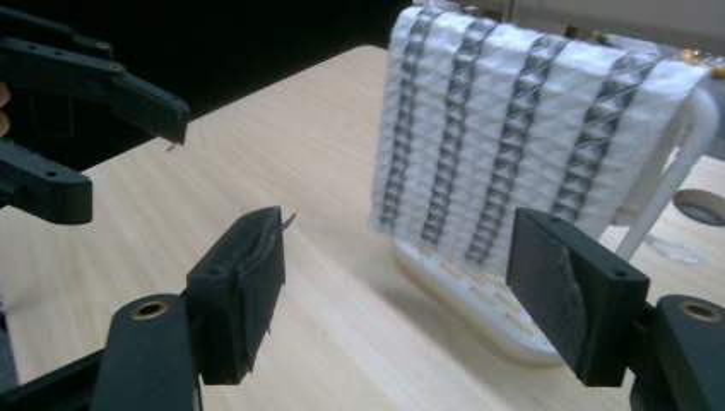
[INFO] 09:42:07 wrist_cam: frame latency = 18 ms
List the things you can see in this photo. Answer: There is a striped cloth on a white rack, a light wooden table, the dark jaws of a gripper in front, and another dark gripper at the left.
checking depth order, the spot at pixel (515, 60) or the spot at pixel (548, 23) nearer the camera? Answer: The spot at pixel (515, 60).
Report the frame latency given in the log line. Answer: The frame latency is 18 ms.
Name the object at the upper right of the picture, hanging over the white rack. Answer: It is a white cloth with dark grey patterned stripes.
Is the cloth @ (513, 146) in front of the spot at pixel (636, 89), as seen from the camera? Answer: Nope.
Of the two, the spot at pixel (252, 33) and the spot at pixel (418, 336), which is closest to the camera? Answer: The spot at pixel (418, 336).
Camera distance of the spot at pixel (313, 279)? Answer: 12.7 inches.
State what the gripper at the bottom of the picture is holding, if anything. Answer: Nothing, its jaws are empty.
